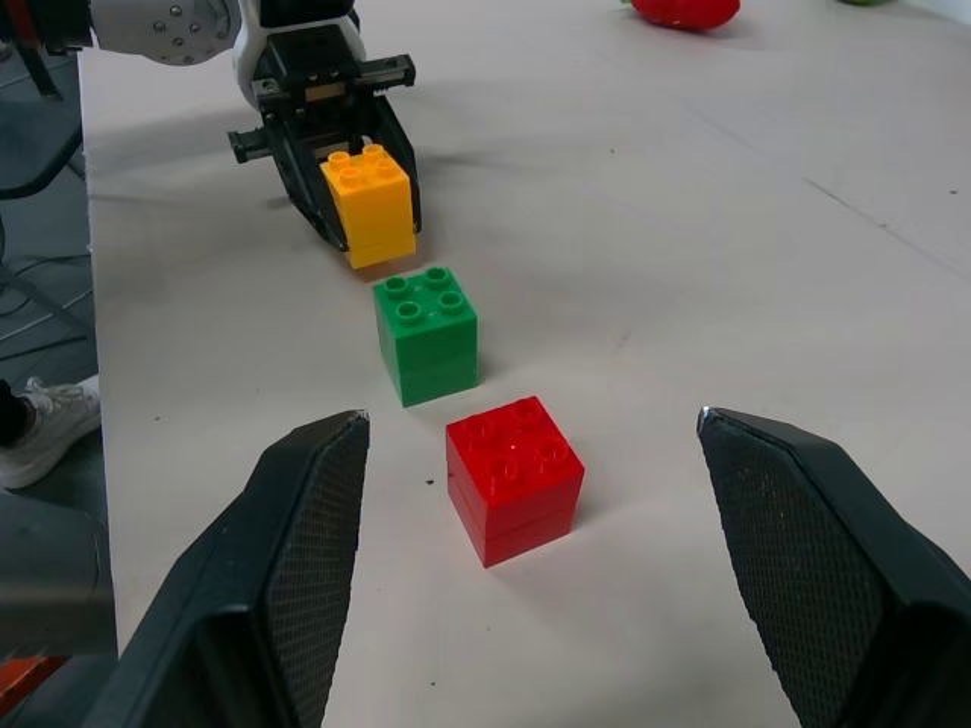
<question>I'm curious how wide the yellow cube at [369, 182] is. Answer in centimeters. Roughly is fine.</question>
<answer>Best guess: 3 cm.</answer>
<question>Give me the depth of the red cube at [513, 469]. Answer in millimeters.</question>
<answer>Estimated at 169 mm.</answer>
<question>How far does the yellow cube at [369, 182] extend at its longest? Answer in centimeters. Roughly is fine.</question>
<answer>Around 5 cm long.</answer>
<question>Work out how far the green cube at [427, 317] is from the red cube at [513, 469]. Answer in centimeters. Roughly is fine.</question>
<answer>Straight line: 7 cm.</answer>
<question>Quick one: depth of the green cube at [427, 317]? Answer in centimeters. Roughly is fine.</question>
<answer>The green cube at [427, 317] sits about 22 cm away.</answer>
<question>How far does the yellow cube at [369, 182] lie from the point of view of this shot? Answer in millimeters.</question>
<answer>Looks like 251 mm.</answer>
